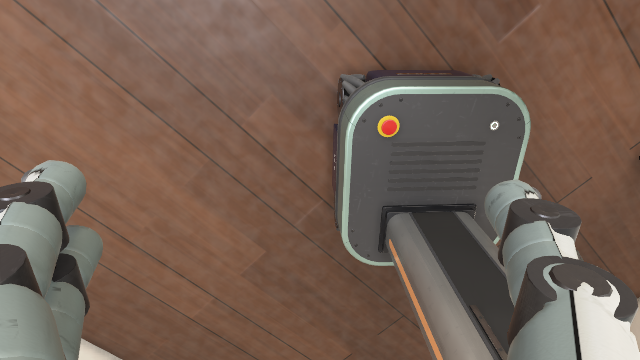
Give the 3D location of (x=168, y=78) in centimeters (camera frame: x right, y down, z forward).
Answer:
(-39.3, -26.3, 96.6)

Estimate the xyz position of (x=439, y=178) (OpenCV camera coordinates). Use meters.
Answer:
(0.277, -0.003, 0.864)

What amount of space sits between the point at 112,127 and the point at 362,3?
735 mm

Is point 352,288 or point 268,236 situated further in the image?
point 352,288

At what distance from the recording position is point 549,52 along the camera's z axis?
3.318 feet

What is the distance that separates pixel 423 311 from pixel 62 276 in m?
0.634

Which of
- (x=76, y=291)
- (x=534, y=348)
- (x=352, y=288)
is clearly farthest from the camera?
(x=352, y=288)

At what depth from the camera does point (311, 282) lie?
1.283m

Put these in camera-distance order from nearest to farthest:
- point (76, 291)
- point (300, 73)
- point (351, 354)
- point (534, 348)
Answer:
point (534, 348)
point (76, 291)
point (300, 73)
point (351, 354)

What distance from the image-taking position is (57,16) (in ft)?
2.913

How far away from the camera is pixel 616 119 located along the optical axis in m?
1.110

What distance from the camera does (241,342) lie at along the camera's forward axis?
4.514 feet

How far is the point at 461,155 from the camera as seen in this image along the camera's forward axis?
845mm

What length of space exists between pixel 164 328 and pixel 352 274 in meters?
0.694

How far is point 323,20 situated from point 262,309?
37.90 inches

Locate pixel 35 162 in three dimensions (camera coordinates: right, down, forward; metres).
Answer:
(-0.789, -0.049, 1.033)

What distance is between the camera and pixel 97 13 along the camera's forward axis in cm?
89.2

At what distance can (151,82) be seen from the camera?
967 mm

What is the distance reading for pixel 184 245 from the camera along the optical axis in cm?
118.2

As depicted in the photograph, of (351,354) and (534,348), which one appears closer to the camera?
(534,348)

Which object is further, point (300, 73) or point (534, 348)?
point (300, 73)

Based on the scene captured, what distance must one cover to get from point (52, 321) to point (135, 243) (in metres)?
1.237

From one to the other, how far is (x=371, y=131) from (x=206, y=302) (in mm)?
873
